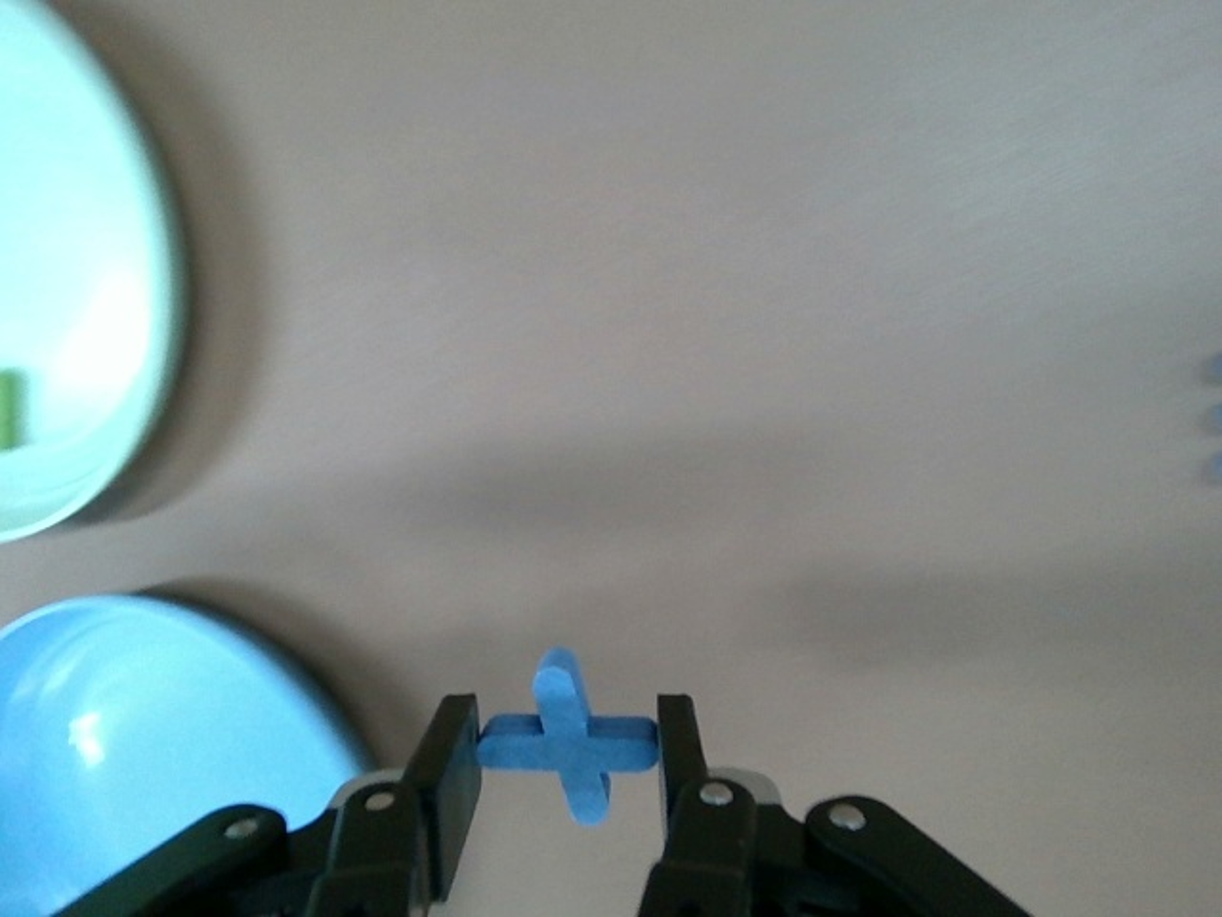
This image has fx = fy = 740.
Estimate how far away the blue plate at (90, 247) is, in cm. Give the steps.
True size: about 15.2 cm
Edges: (92, 56), (92, 497)
Size in pixels = 497 - 56 = 441 px
Distance from the camera = focal length * true size / size in pixels = 740 * 15.2 / 441 = 25.5 cm
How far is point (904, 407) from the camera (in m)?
0.220
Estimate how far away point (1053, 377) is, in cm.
21.0
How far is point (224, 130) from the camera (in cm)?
25.2
